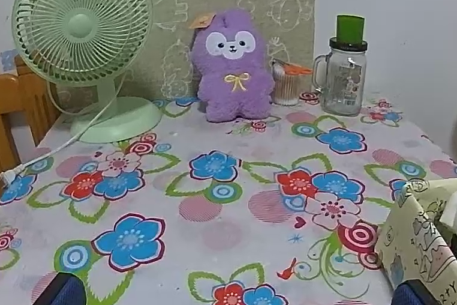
Input: The arm must reach the purple plush toy near x=232, y=64, starting from the green desk fan near x=83, y=40; which direction across the image is that, left or right?
Output: right
Input: If you pull the green desk fan near x=83, y=40 toward the centre of the photo, on which side of it are you, right or left?
Output: right
